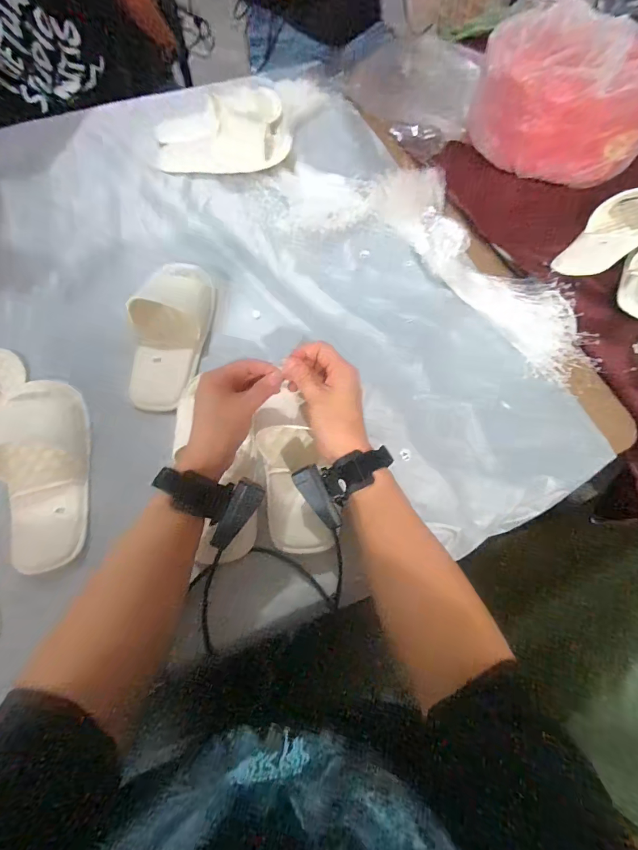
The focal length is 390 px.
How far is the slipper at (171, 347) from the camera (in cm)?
51.4
